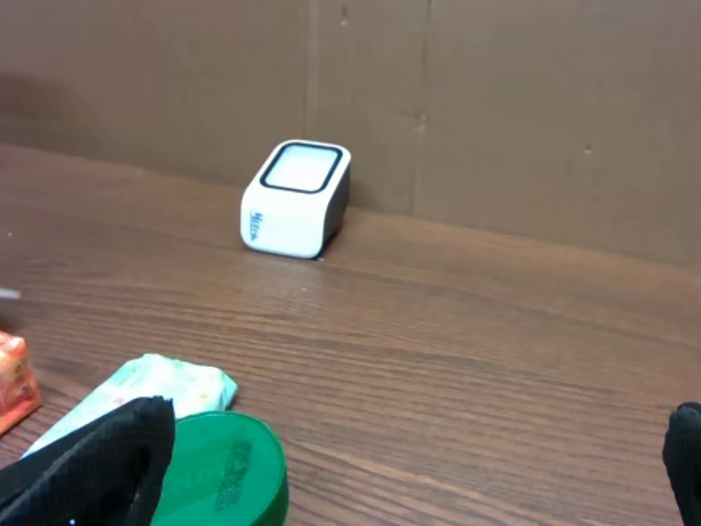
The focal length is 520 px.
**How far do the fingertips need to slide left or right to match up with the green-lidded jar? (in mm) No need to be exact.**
Roughly 75 millimeters left for the green-lidded jar.

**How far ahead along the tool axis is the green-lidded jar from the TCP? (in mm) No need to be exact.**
68 millimeters or so.

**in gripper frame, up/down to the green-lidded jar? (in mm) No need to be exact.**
Move 96 millimeters down.

